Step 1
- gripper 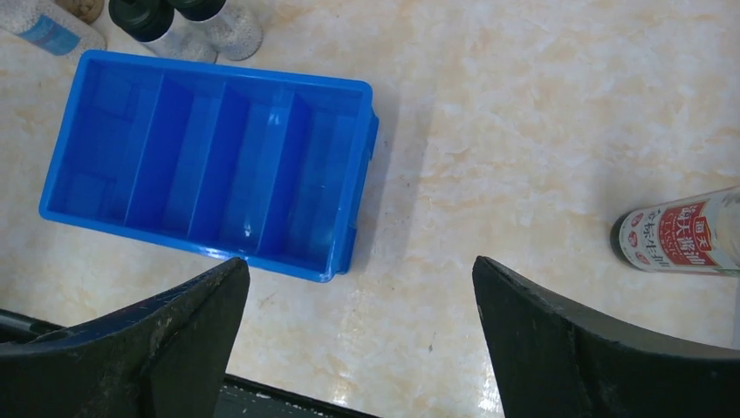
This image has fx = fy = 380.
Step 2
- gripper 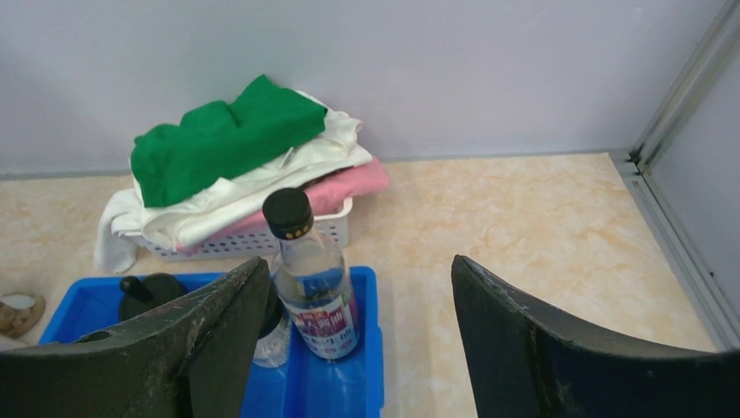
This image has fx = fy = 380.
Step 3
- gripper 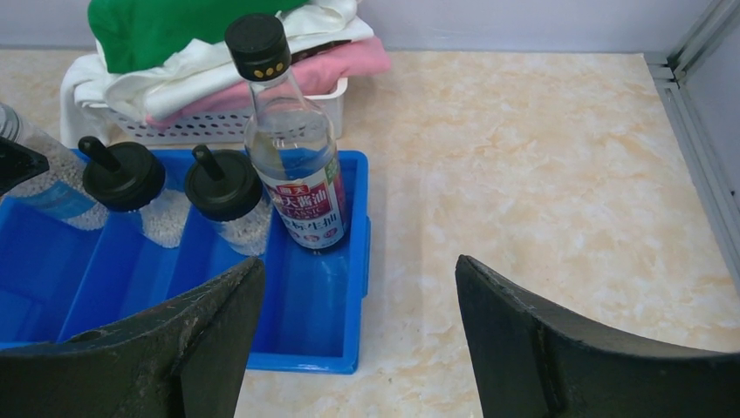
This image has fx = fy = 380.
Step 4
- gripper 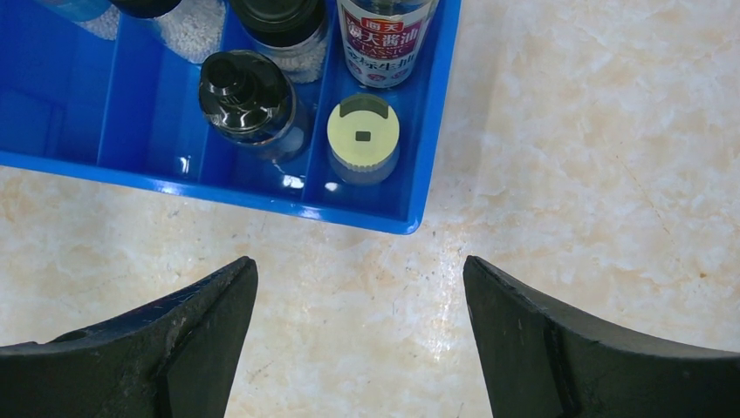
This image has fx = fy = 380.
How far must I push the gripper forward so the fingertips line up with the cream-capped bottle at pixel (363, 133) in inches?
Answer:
4.5 in
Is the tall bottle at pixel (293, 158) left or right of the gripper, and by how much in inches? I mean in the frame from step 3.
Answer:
left: 1.9 in
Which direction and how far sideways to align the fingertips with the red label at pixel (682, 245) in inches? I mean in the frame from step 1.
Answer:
right: 9.3 in
